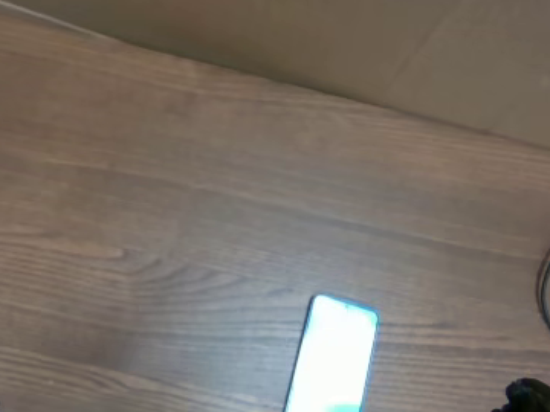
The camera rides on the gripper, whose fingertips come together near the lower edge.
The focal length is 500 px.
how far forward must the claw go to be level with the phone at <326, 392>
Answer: 31 centimeters
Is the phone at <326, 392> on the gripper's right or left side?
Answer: right
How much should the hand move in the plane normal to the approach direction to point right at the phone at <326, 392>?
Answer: right: 9 centimeters and down: 30 centimeters
